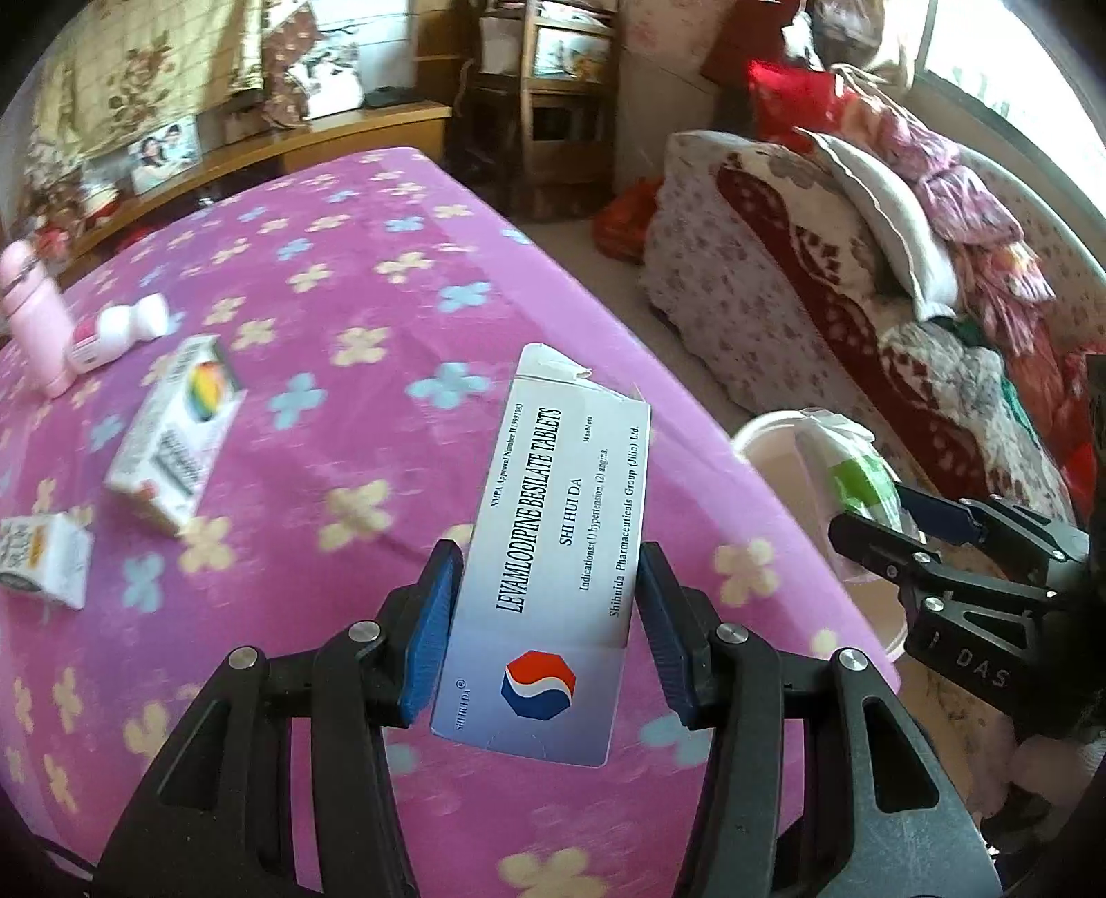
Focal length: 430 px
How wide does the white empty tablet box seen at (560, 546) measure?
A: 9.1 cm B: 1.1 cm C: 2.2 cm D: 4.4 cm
D
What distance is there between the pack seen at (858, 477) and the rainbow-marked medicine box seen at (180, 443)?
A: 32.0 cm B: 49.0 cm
A
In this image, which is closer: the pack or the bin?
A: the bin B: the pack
B
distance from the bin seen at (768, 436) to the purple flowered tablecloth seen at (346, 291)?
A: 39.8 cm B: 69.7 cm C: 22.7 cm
A
